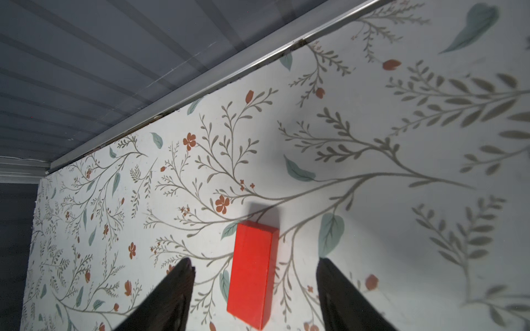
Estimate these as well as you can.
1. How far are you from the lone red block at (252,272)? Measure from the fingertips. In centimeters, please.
4 cm
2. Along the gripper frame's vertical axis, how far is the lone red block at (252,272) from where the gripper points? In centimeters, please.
3 cm down
